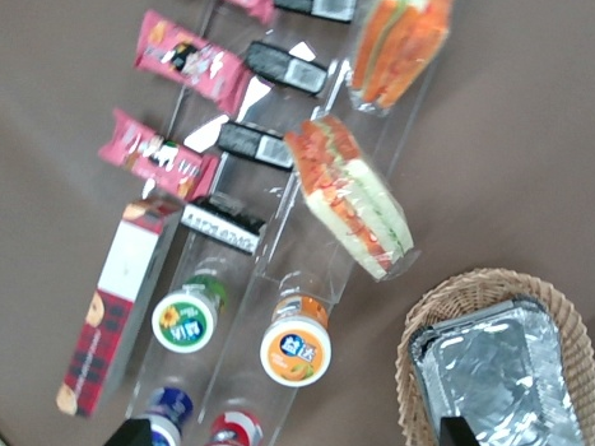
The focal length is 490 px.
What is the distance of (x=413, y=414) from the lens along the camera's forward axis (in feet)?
1.863

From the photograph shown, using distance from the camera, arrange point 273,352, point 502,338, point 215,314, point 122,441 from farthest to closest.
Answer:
point 502,338 > point 215,314 > point 273,352 > point 122,441

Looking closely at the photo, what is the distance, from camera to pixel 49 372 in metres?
0.640

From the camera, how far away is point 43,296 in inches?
24.72

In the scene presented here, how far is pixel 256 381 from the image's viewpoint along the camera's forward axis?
61.7cm

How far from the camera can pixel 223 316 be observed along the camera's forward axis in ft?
1.980

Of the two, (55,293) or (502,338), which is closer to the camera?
(502,338)

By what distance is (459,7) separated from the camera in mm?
557

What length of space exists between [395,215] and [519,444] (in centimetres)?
35.8

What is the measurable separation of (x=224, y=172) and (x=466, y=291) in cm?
31.0

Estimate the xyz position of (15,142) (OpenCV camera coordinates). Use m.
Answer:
(-0.331, -0.095, 0.606)

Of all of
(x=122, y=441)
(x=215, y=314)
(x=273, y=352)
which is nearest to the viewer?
(x=122, y=441)

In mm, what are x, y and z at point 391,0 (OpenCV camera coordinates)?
(60, -140, 313)

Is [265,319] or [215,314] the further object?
[265,319]

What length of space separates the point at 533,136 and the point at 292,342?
1.292 feet

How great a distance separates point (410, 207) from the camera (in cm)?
58.7

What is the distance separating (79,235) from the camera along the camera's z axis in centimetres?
61.5

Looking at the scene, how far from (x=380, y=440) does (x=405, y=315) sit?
6.88 inches

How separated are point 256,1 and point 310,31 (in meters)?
0.076

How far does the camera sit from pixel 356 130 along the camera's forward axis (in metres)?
0.578

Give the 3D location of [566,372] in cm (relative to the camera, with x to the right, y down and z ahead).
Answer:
(31.5, 17.5, 54.2)

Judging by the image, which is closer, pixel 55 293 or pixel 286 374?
pixel 286 374

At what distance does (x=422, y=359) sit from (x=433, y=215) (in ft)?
0.567
